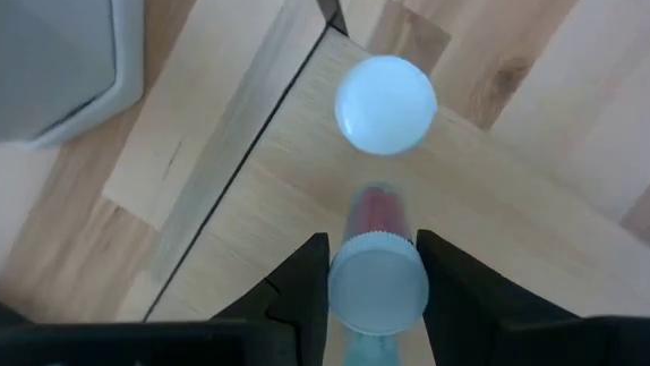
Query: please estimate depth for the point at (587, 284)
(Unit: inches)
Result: 7.5 in from the camera.
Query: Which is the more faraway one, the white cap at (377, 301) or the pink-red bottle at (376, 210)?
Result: The pink-red bottle, by depth.
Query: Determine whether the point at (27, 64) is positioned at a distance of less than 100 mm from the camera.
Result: no
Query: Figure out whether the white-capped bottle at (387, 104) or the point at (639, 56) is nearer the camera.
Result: I'd say the white-capped bottle at (387, 104).
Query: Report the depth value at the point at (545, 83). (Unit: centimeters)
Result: 19.0 cm.
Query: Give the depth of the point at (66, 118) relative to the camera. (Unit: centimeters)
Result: Roughly 19.6 cm.
